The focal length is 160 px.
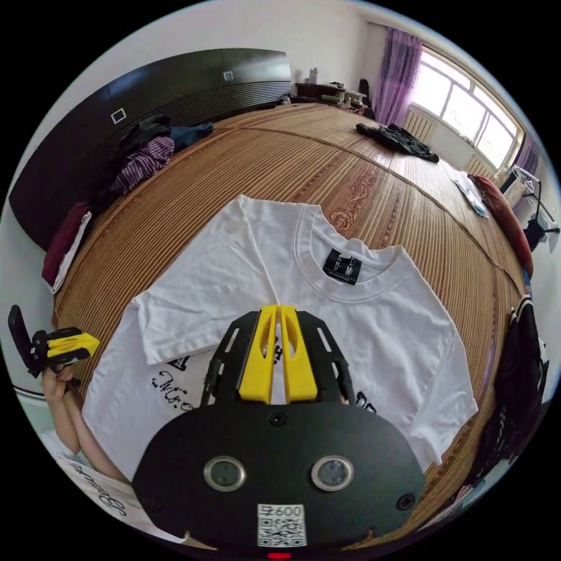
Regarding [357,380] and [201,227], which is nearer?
[357,380]

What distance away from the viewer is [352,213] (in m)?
0.328

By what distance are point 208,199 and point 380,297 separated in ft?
1.436

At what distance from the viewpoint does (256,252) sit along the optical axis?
11.52 inches

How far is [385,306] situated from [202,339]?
30.7cm

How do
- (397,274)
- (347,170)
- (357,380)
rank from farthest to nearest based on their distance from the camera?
(347,170), (397,274), (357,380)

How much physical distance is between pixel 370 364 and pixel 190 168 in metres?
0.725

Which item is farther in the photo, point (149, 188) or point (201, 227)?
point (149, 188)

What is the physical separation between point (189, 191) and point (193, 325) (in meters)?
0.378

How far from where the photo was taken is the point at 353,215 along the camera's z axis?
326 mm

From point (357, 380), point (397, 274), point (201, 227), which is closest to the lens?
point (357, 380)

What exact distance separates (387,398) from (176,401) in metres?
0.346

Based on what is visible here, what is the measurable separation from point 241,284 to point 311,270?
0.120m

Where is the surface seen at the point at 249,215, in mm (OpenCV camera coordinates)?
(-60, -151, 323)

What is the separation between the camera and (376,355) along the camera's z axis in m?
0.223

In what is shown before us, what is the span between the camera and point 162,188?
398mm

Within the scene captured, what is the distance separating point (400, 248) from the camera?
267 millimetres

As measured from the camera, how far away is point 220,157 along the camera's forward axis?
0.437m

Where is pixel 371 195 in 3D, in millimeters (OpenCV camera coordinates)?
(246, -243, 352)

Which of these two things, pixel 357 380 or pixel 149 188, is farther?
pixel 149 188

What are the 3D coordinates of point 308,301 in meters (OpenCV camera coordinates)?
(0.048, 0.021, 0.257)

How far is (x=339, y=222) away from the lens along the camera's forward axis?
1.045 feet

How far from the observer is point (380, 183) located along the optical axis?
37.4 centimetres
